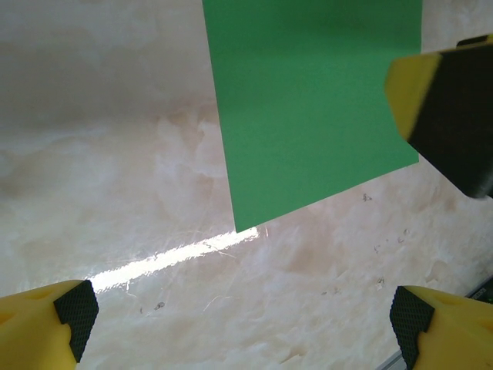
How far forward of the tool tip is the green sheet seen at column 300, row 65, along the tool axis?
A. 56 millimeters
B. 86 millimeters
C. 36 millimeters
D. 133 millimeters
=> D. 133 millimeters
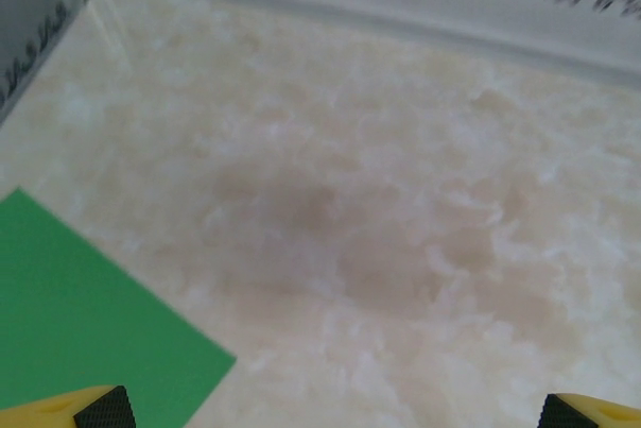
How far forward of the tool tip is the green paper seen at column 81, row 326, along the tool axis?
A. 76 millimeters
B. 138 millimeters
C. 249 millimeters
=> B. 138 millimeters
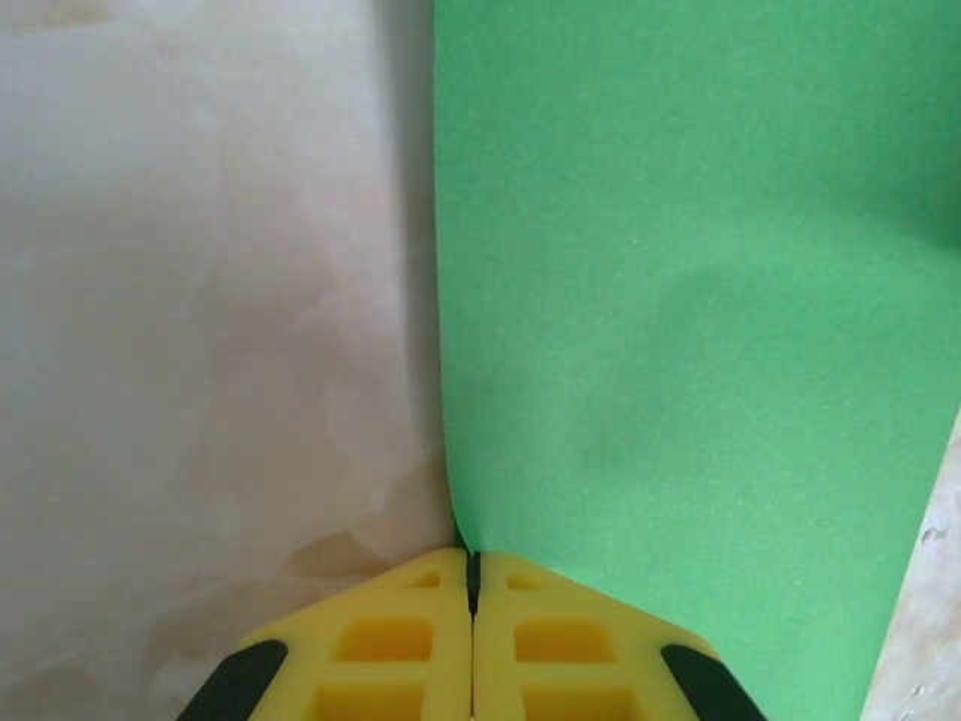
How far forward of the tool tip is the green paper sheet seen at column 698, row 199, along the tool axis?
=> 18 millimeters
